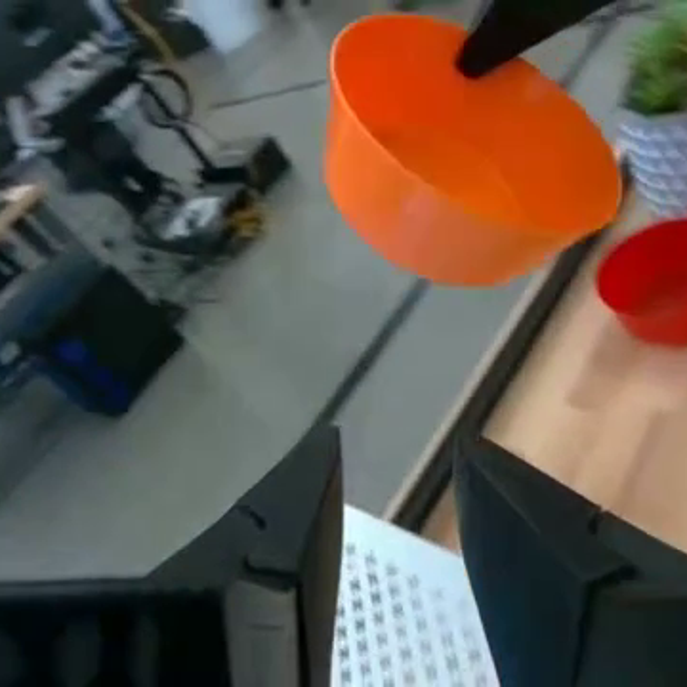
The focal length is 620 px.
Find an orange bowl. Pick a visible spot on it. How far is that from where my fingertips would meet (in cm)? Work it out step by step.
Where the fingertips would meet: pixel (404, 457), depth ≈ 11.0 cm
Orange bowl: pixel (476, 180), depth ≈ 27.2 cm
Forward = object depth - fingertip depth = 27.2 - 11.0 = 16.2 cm
Right of the fingertips ≈ 4.7 cm
Down from the fingertips ≈ -9.4 cm
Straight-line distance = √(forward² + right² + down²) = √(16.2² + 4.7² + (-9.4)²) = 19.3 cm
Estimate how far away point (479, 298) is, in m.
1.970
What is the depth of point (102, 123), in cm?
288.6
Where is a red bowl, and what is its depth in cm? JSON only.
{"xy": [674, 273], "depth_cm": 54.3}
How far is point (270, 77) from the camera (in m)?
4.431
